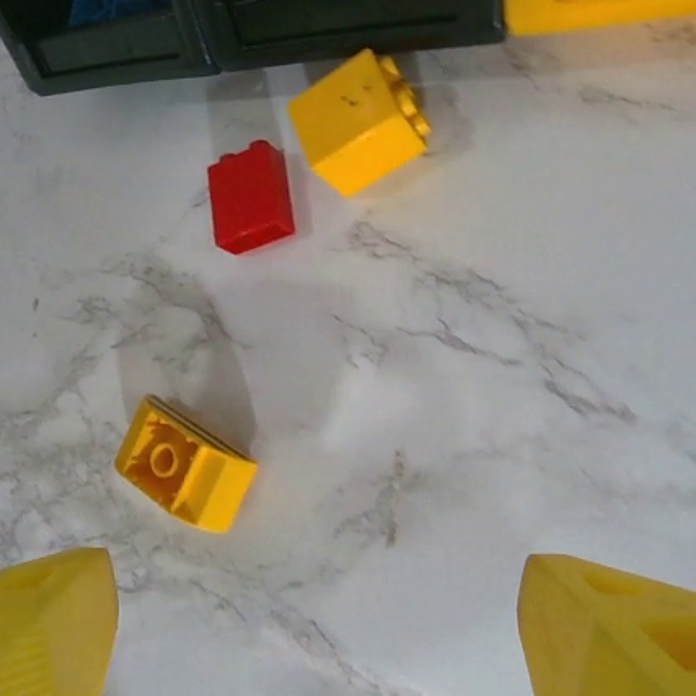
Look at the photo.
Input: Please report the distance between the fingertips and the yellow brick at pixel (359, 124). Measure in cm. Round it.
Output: 18 cm.
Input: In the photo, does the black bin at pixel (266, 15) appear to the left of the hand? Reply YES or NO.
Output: YES.
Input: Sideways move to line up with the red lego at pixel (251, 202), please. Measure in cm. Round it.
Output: 3 cm left.
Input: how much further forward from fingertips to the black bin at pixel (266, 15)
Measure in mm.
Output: 207 mm.
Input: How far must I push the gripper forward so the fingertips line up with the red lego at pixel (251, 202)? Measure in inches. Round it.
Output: 8 in.
